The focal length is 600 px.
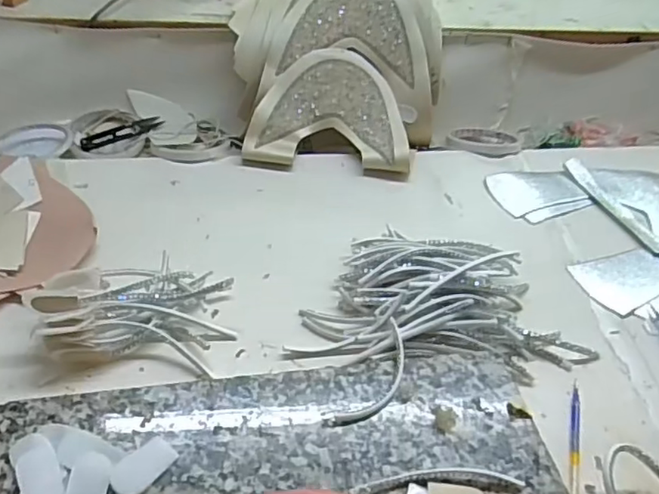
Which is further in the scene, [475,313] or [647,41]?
[647,41]

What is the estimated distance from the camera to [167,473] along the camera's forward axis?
385 millimetres

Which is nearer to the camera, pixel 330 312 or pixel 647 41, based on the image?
pixel 330 312

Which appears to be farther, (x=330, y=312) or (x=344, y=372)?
(x=330, y=312)

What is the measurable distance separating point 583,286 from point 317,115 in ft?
1.09

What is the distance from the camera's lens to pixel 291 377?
45.1cm

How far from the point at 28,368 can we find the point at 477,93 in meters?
0.62

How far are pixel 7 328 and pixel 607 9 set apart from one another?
82.2cm

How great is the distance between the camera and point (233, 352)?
48.9 centimetres

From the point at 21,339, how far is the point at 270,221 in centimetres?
25.5

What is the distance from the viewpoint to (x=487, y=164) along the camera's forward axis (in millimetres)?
717

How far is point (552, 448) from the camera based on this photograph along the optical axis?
45.9cm

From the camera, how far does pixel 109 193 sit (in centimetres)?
60.8

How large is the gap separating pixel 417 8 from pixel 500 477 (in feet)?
1.75

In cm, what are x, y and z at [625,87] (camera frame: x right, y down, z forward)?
(40.5, -21.9, 85.5)

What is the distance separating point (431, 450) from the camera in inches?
16.59

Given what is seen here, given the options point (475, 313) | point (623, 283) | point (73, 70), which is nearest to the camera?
point (475, 313)

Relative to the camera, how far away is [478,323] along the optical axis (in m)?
0.52

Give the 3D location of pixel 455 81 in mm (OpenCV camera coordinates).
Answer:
(160, -211, 783)

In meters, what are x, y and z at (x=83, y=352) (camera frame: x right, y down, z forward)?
(-0.192, 0.082, 0.458)

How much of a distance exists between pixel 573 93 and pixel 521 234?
1.152ft

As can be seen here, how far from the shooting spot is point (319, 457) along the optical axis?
0.41 meters

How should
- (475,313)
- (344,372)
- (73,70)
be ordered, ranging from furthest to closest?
(73,70), (475,313), (344,372)
